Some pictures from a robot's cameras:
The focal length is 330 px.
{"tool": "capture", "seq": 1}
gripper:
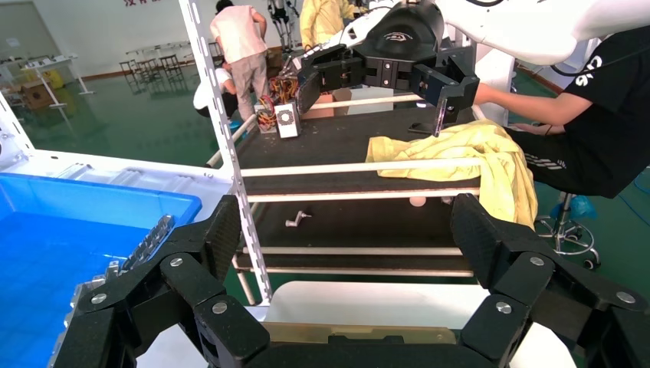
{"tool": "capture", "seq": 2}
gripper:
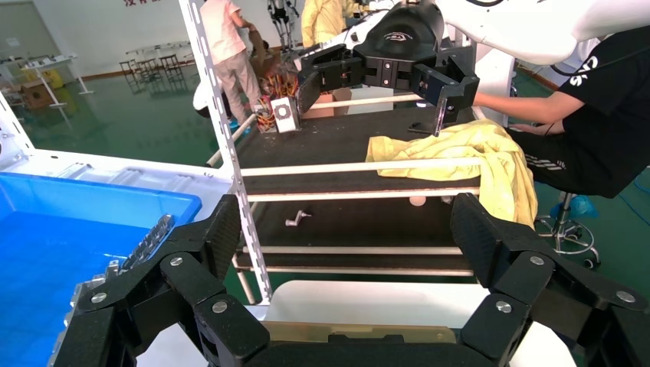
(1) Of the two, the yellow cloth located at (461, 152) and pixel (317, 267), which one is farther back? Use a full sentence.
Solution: Given the yellow cloth located at (461, 152) and pixel (317, 267), the farther one from the lens is pixel (317, 267).
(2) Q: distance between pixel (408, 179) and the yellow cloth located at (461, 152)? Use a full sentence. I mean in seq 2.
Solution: From pixel (408, 179) to the yellow cloth located at (461, 152) it is 18.6 centimetres.
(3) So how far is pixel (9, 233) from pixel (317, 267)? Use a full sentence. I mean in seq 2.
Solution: The vector from pixel (9, 233) to pixel (317, 267) has a length of 98.1 centimetres.
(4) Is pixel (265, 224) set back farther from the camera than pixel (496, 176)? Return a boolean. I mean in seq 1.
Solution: true
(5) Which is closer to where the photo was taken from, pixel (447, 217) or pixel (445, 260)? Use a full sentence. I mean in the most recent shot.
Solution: In the depth comparison of pixel (447, 217) and pixel (445, 260), the closer one is pixel (445, 260).
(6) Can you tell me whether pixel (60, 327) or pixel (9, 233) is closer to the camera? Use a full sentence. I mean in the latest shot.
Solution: Between pixel (60, 327) and pixel (9, 233), the one more in the foreground is pixel (60, 327).
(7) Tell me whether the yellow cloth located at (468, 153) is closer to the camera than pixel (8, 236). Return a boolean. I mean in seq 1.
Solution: false
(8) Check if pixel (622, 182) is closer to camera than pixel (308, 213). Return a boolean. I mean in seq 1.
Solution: true
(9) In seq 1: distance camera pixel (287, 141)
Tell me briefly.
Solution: Pixel (287, 141) sits 156.4 centimetres from the camera.
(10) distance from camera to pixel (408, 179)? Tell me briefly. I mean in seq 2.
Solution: From the lens, pixel (408, 179) is about 113.9 centimetres away.
